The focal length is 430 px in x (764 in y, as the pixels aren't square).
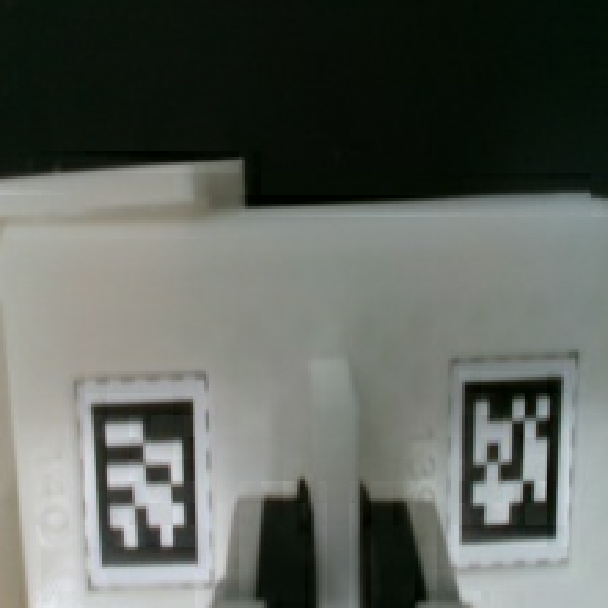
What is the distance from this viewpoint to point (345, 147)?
0.135 metres

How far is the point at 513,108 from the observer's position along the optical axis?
0.435 feet

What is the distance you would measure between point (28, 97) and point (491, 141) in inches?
5.68

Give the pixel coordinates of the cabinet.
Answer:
[328, 301]

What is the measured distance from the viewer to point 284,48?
0.133 meters

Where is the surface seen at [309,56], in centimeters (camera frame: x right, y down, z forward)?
(0.2, -4.3, 13.3)

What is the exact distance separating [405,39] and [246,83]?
0.161ft

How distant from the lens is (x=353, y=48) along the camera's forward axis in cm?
13.2

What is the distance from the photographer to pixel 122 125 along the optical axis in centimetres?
13.7

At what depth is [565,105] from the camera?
0.433 feet

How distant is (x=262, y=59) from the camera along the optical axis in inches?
5.24

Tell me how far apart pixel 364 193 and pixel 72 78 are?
0.093m

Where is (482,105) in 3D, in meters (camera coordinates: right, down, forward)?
(0.055, -0.034, 0.133)

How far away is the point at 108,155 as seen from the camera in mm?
139

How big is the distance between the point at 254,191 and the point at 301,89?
0.023 m
